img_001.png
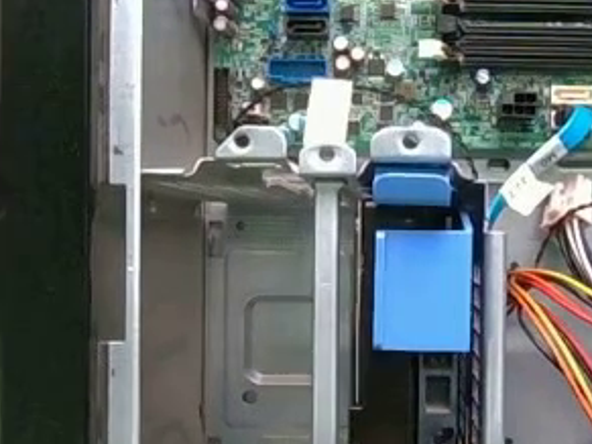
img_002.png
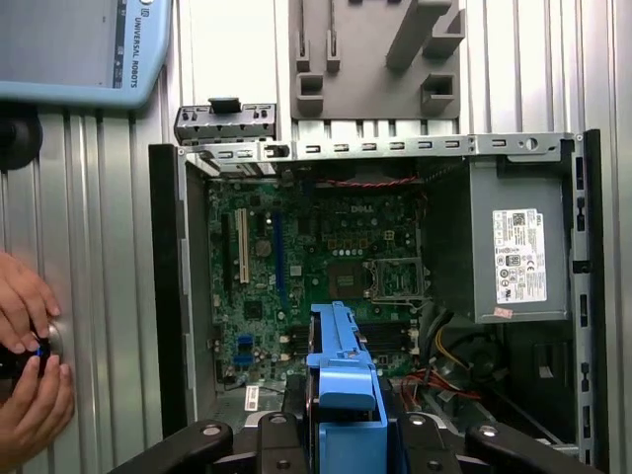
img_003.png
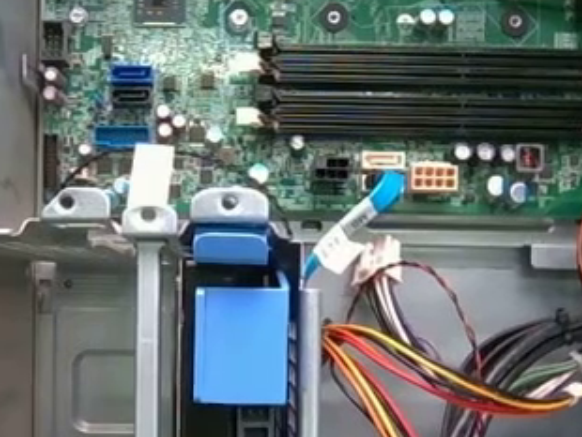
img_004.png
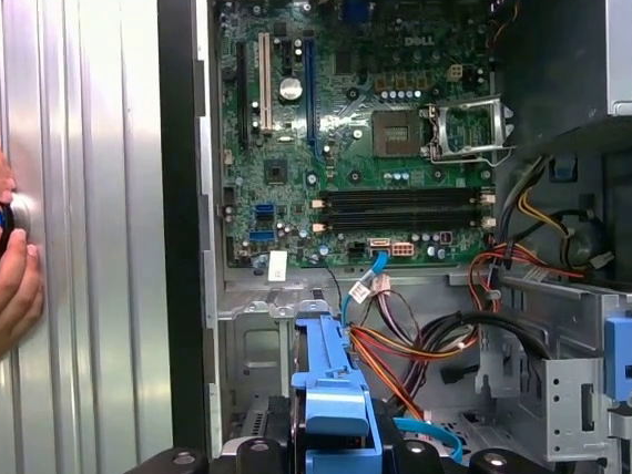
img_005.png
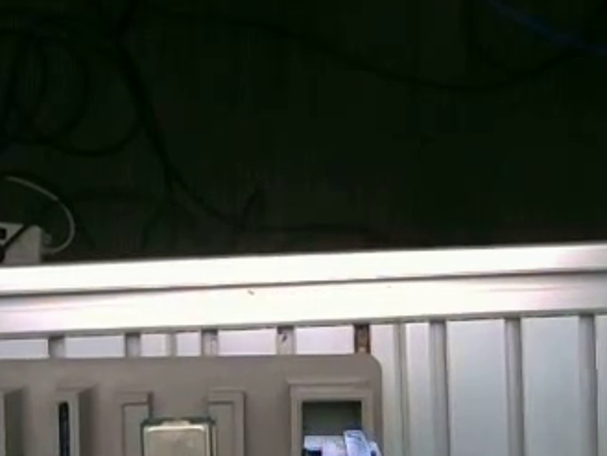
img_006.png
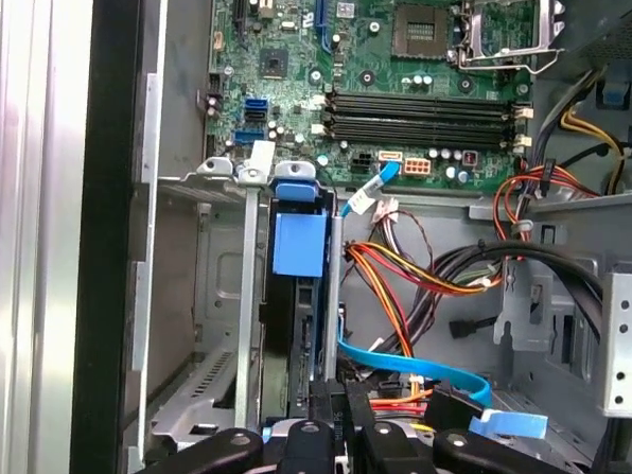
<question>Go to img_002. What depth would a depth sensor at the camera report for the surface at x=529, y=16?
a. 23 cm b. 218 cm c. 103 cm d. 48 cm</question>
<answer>d. 48 cm</answer>
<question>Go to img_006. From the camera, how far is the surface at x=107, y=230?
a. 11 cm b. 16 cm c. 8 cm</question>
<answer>b. 16 cm</answer>
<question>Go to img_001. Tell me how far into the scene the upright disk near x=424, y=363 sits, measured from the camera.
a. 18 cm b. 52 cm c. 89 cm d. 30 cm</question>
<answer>a. 18 cm</answer>
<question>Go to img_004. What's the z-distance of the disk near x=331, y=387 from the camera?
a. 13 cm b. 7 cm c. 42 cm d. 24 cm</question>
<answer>a. 13 cm</answer>
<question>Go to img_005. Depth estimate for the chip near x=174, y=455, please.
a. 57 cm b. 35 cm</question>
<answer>b. 35 cm</answer>
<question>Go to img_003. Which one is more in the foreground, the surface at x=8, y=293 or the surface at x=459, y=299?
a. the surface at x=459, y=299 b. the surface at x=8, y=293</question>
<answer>b. the surface at x=8, y=293</answer>
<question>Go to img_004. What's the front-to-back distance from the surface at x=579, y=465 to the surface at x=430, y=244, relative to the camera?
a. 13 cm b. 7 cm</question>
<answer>a. 13 cm</answer>
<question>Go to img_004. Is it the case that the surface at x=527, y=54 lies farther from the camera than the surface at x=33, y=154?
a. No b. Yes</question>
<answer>a. No</answer>
